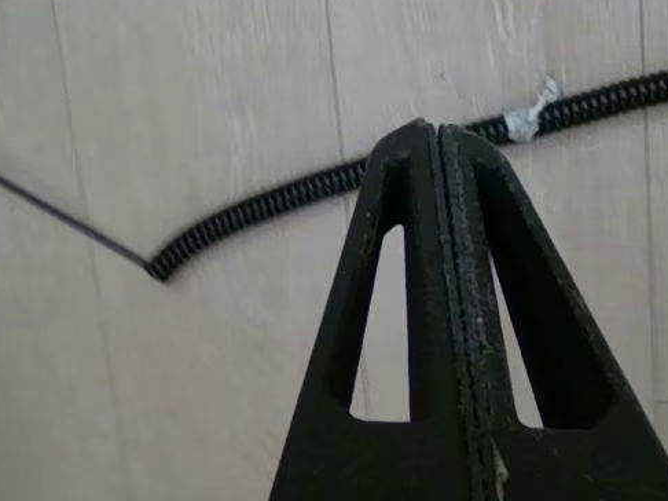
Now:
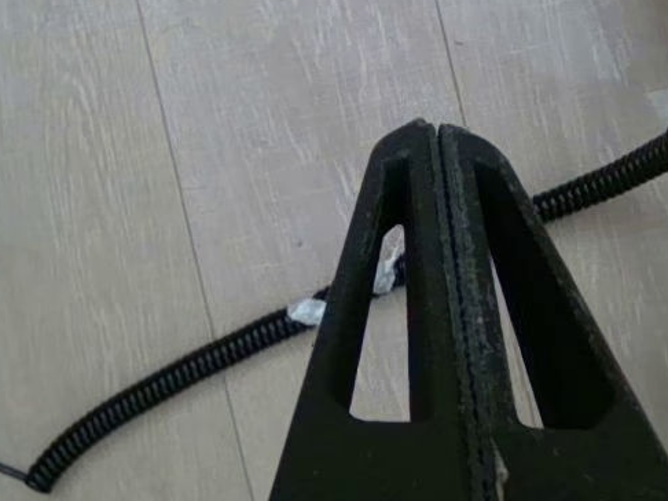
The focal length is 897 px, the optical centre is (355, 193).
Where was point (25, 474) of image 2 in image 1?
[147, 262]
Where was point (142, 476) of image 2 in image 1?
[255, 282]
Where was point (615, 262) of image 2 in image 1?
out of view
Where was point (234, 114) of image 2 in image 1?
out of view
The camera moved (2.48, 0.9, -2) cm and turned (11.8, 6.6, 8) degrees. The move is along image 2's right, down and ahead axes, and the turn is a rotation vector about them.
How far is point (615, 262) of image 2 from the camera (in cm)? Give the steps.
Same point in image 1: out of view, so can't triangulate
Estimated depth ≈ 61.8 cm
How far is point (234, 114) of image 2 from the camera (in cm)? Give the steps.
Same point in image 1: out of view, so can't triangulate
Estimated depth ≈ 63.7 cm
